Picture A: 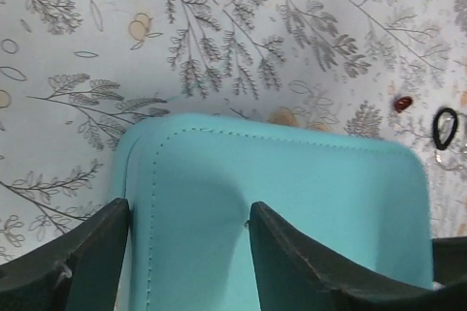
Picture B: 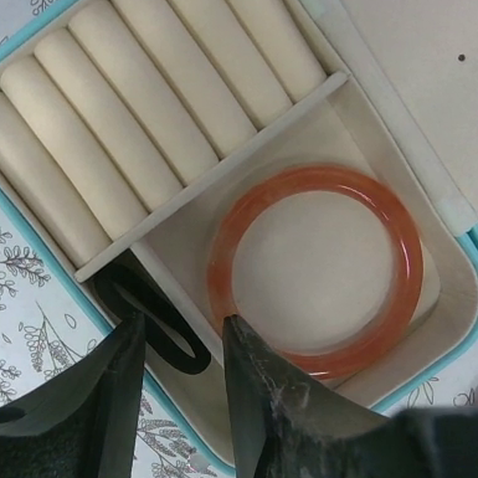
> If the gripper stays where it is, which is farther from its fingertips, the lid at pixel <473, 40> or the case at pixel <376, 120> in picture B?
The lid.
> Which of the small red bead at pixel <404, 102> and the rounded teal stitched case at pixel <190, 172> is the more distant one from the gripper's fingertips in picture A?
The small red bead.
